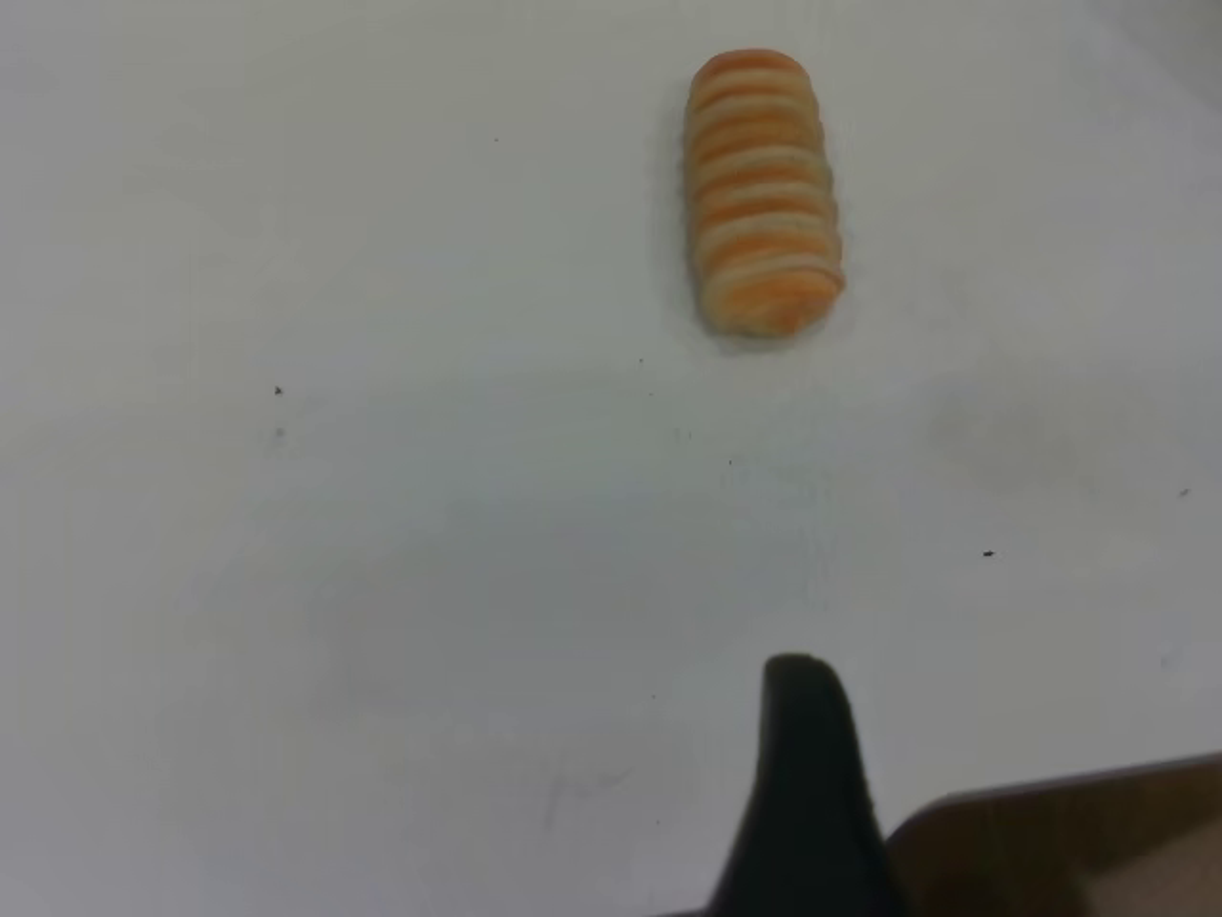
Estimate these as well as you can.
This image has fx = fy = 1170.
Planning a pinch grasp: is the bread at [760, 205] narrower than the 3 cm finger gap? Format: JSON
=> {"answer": false}
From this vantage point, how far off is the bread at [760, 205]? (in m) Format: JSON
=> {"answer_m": 0.497}
